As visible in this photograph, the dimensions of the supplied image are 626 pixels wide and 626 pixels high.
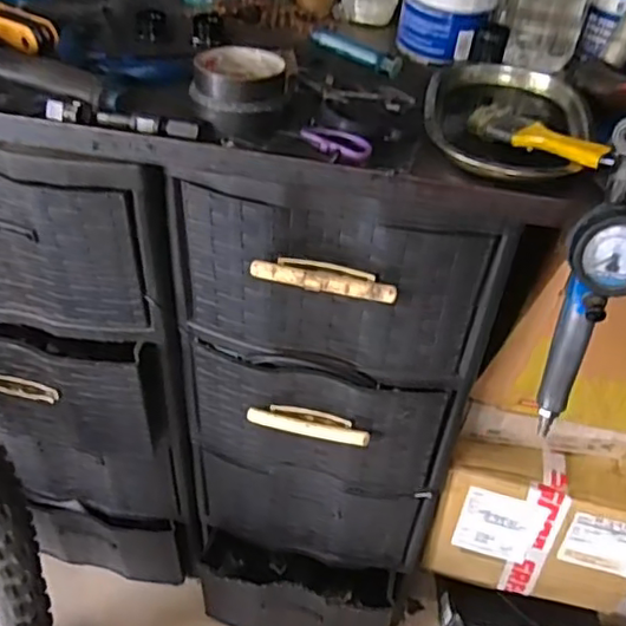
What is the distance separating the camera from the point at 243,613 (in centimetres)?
106.5

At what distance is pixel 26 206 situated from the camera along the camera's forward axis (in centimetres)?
68.6

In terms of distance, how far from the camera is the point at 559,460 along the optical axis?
88.4 centimetres

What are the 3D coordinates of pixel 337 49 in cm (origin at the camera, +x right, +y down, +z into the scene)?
(2.6, -28.3, 76.2)

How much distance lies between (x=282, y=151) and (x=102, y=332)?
322 millimetres

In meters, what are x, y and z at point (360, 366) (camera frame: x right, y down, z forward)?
(0.051, 0.058, 0.747)

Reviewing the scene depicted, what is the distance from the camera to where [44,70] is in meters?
0.636

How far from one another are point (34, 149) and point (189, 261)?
181 millimetres

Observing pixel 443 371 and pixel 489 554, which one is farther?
pixel 489 554

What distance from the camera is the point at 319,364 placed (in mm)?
761

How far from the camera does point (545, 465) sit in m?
0.876

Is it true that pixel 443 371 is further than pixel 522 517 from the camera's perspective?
No

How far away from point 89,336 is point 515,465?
0.542 m

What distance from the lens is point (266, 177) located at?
0.602 meters

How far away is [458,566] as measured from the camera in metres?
1.031

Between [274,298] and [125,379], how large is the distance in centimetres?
20.9

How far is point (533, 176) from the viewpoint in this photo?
0.605 metres

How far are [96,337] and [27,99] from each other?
0.270 meters

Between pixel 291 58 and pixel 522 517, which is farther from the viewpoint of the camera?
pixel 522 517

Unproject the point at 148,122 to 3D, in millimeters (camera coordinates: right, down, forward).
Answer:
(-144, -166, 616)

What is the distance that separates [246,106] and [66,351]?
1.327 ft
